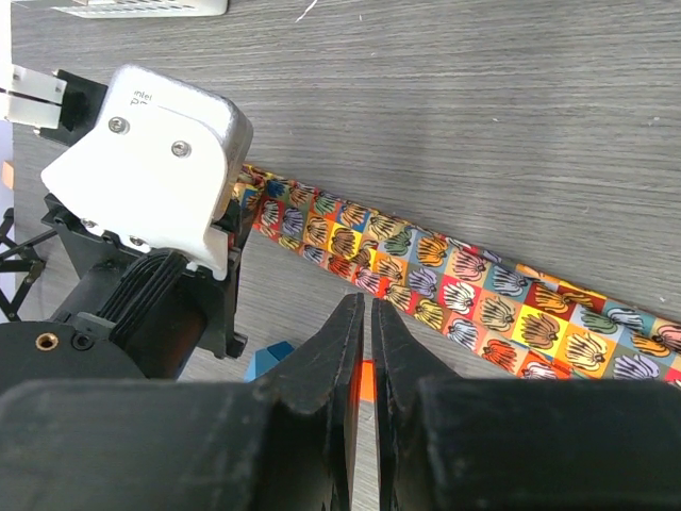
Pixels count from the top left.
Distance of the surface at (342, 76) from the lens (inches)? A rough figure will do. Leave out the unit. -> 11
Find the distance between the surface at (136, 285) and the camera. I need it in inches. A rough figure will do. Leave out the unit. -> 7
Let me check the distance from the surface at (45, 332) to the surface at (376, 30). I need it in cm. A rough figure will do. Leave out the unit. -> 23
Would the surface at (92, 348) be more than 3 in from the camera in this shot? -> Yes.
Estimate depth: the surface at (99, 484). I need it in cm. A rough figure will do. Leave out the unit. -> 3
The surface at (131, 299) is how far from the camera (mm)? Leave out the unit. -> 182
